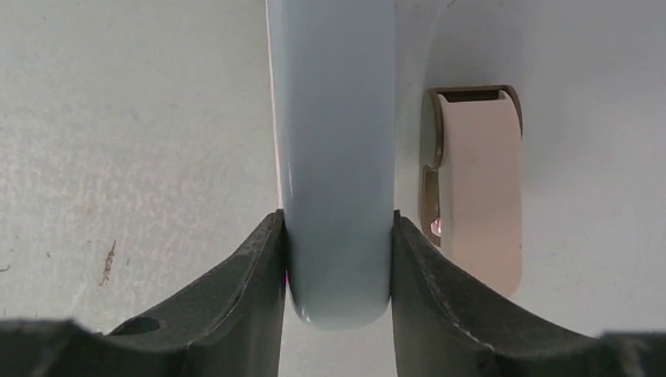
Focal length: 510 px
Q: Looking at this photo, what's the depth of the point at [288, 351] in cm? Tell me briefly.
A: Close to 23.1 cm.
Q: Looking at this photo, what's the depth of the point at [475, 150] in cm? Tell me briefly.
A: Close to 14.8 cm.
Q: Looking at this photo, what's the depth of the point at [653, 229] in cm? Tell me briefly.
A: Close to 20.2 cm.
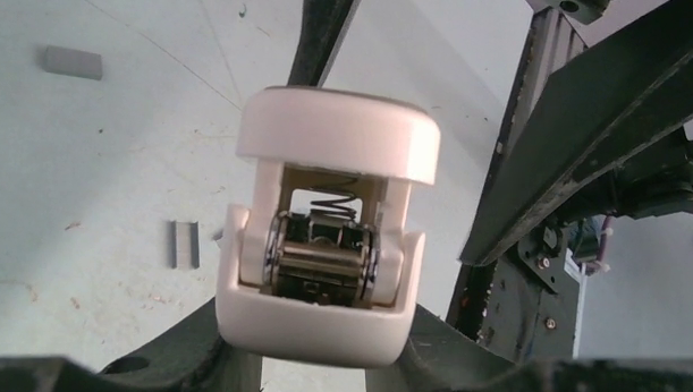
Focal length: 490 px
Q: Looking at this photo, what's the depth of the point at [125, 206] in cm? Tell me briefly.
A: Close to 24.6 cm.
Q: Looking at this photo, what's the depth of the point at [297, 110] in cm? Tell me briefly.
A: Close to 6.4 cm.
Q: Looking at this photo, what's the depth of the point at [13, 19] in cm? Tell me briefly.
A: Close to 23.9 cm.
